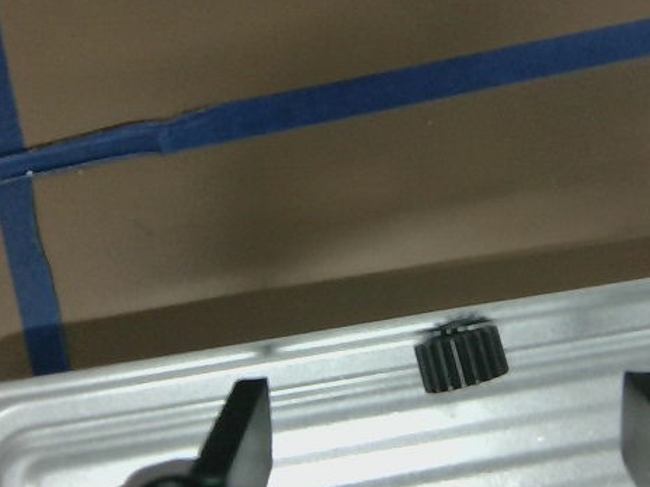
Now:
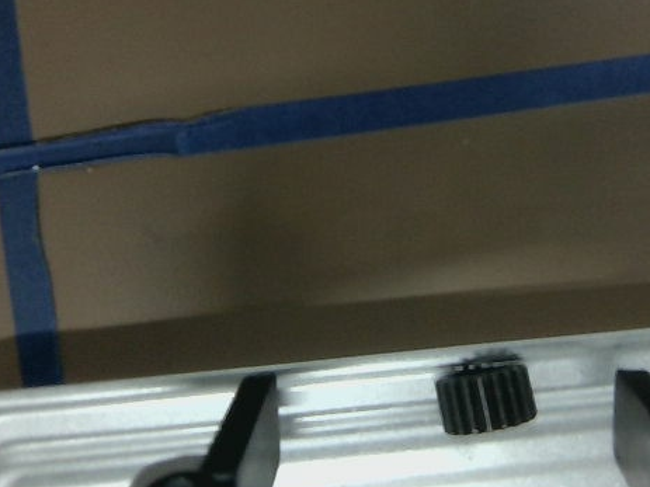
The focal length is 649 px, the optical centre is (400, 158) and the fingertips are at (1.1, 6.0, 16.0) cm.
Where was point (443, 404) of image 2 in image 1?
[421, 366]
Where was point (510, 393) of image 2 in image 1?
[481, 352]
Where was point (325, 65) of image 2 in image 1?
[293, 59]
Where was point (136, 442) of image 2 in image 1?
[143, 421]
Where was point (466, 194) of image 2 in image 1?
[434, 171]
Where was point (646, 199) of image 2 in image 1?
[604, 165]
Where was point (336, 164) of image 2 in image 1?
[310, 152]
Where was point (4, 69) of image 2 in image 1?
out of view
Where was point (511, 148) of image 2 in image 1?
[473, 125]
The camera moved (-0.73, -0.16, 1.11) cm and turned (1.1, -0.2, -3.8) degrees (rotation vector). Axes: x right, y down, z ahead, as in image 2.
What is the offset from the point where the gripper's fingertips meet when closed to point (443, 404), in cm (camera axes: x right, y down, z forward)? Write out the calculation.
In image 1: (421, 366)
Lens distortion: small
With the camera's turn undone = (421, 366) rotated by (-1.1, 0.2, 3.8) degrees = (409, 381)
Parallax in x = 409 − 443 = -34 px
Pixels from centre = 409 − 400 = 9 px
Depth = (focal length × move right − pixels from centre × move ahead) / parallax = (649 × (-0.73) − 9 × 1.11) / (-34) = (-473.77 − 9.99) / (-34) = -483.76 / (-34) = 14.2 cm
Right of the camera = (x − centre x) × depth / focal length = (443 − 400) × 14.2 / 649 = 0.9 cm
Down from the camera = (y − centre y) × depth / focal length = (404 − 158) × 14.2 / 649 = 5.4 cm
From the fingertips = (right, down, depth) − fingertips = (0.9, 5.4, 14.2) − (1.1, 6.0, 16.0) = (-0.2, -0.6, -1.8) cm
Is that point where the fingertips would close? yes
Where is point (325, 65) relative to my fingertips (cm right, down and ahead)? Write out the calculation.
In image 1: (293, 59)
Lens distortion: small
With the camera's turn undone = (293, 59) rotated by (-1.1, 0.2, 3.8) degrees = (302, 65)
Parallax in x = 302 − 325 = -23 px
Pixels from centre = 302 − 400 = -98 px
Depth = (focal length × move right − pixels from centre × move ahead) / parallax = (649 × (-0.73) − (-98) × 1.11) / (-23) = (-473.77 − (-108.78)) / (-23) = -364.99 / (-23) = 15.9 cm
Right of the camera = (x − centre x) × depth / focal length = (325 − 400) × 15.9 / 649 = -1.8 cm
Down from the camera = (y − centre y) × depth / focal length = (65 − 158) × 15.9 / 649 = -2.3 cm
From the fingertips = (right, down, depth) − fingertips = (-1.8, -2.3, 15.9) − (1.1, 6.0, 16.0) = (-2.9, -8.3, -0.1) cm
Is that point where the fingertips would close? no
